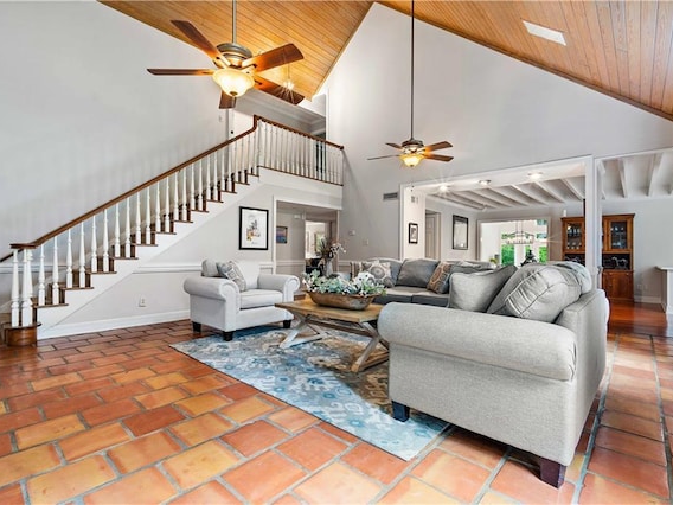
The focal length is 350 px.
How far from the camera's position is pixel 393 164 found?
22.1 ft

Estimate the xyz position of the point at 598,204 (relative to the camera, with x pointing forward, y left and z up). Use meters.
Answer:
(4.63, -3.46, 0.63)

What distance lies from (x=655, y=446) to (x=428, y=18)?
6355 mm

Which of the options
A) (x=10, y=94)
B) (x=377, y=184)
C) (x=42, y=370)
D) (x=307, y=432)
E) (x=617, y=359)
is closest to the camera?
(x=307, y=432)

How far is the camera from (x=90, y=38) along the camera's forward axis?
197 inches

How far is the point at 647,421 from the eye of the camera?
2096 mm

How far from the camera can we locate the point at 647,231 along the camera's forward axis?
781 centimetres

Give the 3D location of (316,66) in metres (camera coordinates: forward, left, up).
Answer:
(7.62, 0.43, 4.09)

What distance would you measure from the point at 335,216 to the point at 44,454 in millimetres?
6830

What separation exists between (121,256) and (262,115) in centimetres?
481

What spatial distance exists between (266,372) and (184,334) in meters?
1.76

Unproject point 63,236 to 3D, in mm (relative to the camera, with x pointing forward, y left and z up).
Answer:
(4677, 3740, 221)

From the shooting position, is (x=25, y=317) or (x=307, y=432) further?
(x=25, y=317)

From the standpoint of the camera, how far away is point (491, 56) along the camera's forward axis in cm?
538

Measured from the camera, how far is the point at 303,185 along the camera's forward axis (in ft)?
22.1

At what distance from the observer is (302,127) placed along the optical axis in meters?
9.07

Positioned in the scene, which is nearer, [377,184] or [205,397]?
[205,397]

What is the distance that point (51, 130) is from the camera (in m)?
4.69

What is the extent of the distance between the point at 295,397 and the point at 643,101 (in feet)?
16.7

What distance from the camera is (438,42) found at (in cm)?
593

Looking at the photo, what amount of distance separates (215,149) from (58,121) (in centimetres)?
207

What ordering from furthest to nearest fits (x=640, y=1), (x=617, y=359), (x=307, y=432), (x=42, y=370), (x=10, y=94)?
1. (x=10, y=94)
2. (x=617, y=359)
3. (x=42, y=370)
4. (x=640, y=1)
5. (x=307, y=432)

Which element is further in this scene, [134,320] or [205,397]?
[134,320]
